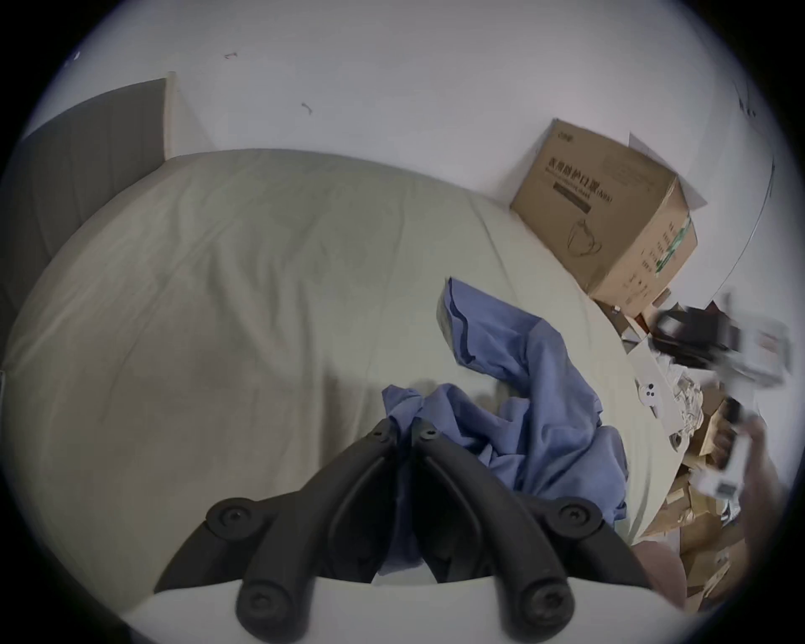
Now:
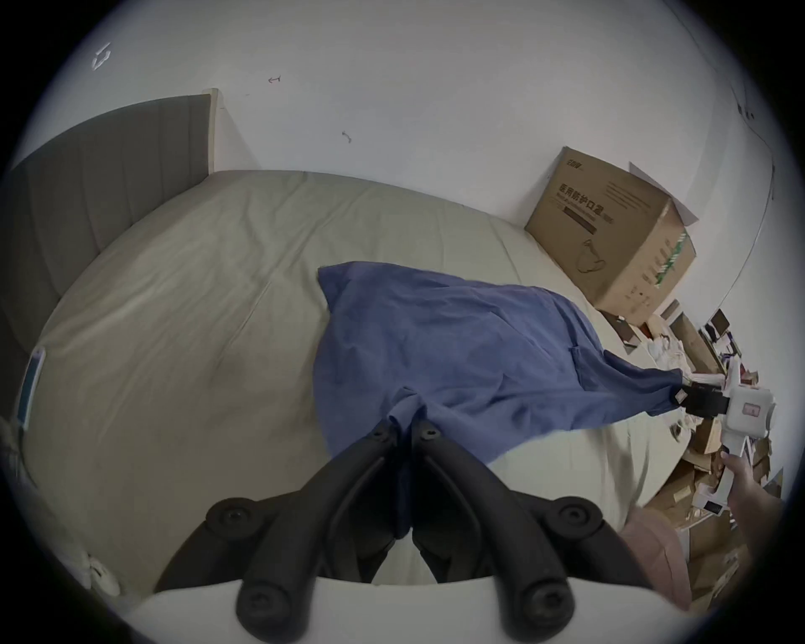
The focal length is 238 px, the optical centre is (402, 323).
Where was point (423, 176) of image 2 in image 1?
[393, 148]
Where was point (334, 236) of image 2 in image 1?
[263, 216]
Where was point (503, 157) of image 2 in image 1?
[485, 127]
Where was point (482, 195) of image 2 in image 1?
[462, 169]
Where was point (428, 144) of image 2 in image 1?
[398, 112]
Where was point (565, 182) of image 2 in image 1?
[555, 155]
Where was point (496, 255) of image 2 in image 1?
[472, 234]
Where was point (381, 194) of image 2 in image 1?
[341, 168]
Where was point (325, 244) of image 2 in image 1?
[249, 227]
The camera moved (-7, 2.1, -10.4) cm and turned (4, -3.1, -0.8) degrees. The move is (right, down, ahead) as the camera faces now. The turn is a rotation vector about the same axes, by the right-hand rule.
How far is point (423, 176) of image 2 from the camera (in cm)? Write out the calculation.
In image 1: (393, 148)
Lens distortion: too large to triangulate
Depth ≈ 87.7 cm
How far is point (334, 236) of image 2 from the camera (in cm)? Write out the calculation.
In image 1: (263, 216)
Lens distortion: too large to triangulate
Depth ≈ 45.4 cm
